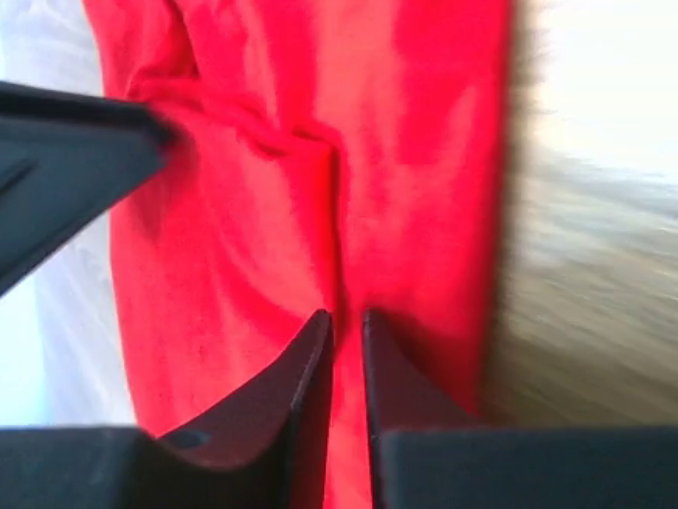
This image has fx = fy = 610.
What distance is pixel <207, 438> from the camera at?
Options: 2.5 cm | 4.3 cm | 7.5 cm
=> 7.5 cm
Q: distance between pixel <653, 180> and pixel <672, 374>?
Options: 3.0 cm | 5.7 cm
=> 3.0 cm
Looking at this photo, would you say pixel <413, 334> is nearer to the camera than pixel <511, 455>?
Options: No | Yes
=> No
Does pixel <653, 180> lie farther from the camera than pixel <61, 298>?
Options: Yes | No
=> No
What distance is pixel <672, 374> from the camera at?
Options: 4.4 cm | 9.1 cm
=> 9.1 cm
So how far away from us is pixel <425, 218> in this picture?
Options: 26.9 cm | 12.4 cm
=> 12.4 cm
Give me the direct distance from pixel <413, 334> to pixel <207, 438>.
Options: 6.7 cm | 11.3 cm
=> 6.7 cm
